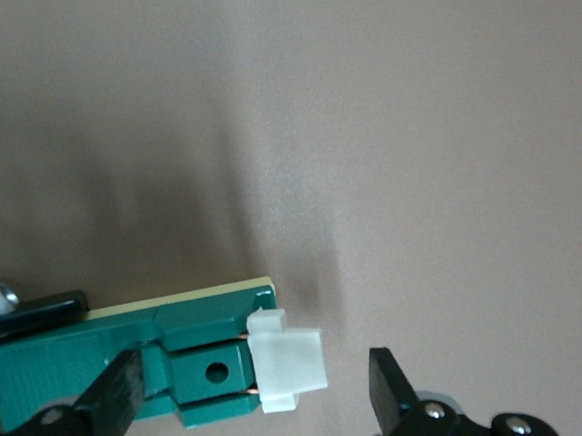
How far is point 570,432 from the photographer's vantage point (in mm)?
238

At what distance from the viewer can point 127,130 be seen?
0.179m

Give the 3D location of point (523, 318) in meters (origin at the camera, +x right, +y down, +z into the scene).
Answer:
(0.134, 0.058, 0.225)

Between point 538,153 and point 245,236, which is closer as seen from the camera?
point 245,236

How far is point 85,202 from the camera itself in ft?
0.586

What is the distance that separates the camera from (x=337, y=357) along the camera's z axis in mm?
207

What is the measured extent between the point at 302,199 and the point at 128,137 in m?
0.088

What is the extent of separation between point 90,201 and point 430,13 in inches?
7.61

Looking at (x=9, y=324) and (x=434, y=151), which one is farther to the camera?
(x=434, y=151)

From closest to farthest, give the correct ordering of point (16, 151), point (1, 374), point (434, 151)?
point (1, 374)
point (16, 151)
point (434, 151)

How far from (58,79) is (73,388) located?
13.5 cm

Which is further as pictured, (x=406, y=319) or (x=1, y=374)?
(x=406, y=319)

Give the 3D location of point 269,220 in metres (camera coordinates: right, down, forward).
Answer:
(-0.011, 0.001, 0.194)

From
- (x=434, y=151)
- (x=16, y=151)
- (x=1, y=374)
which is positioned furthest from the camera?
(x=434, y=151)

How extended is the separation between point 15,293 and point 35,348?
0.039 m

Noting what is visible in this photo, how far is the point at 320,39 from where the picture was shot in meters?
0.192

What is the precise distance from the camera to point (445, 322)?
21.6cm

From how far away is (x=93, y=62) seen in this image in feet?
0.572

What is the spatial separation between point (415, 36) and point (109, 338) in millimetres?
203

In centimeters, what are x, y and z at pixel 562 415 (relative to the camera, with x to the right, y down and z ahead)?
(16.4, 12.0, 23.6)

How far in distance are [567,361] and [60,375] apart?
0.891 feet

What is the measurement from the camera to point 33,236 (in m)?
0.175

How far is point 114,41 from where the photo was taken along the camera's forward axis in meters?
0.175
